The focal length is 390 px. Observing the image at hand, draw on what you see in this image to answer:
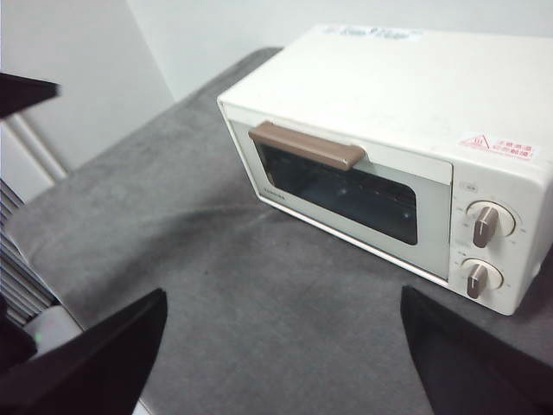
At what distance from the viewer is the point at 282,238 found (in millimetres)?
561

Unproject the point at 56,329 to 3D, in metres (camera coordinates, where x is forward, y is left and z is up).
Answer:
(0.536, 0.311, -0.169)

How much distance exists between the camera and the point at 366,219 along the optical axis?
44.3cm

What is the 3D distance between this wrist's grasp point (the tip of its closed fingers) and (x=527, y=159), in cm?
24.2

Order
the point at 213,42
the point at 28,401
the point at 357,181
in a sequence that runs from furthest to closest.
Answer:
1. the point at 213,42
2. the point at 357,181
3. the point at 28,401

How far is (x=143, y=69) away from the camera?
1547 mm

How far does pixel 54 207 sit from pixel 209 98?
41.6 cm

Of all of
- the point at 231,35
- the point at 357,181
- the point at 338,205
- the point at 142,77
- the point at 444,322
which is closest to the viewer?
the point at 444,322

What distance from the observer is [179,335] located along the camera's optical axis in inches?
19.12

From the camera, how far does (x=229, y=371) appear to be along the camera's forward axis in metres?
0.437

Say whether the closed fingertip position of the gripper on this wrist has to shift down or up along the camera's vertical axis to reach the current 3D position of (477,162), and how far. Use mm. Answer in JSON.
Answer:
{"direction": "up", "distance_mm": 62}

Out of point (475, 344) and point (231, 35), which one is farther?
point (231, 35)

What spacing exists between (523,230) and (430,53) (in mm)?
222

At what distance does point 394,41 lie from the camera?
1.514 ft

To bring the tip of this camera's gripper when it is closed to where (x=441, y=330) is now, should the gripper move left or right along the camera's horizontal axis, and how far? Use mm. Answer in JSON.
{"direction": "right", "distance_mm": 37}

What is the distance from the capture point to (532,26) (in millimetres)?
633

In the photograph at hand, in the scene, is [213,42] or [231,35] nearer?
[231,35]

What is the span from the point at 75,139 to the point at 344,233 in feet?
4.430

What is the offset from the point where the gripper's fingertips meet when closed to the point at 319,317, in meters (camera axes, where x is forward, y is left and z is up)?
(0.334, -0.041, -0.101)

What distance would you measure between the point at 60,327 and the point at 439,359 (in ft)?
1.884

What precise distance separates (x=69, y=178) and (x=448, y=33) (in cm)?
75.4

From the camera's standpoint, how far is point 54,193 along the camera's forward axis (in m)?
0.793

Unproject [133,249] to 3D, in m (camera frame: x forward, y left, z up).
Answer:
(0.620, 0.238, -0.069)

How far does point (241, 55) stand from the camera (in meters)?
1.180

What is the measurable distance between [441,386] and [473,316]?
36.5 centimetres

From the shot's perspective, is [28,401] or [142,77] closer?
[28,401]

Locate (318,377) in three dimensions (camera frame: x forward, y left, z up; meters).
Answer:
(0.408, -0.036, -0.179)
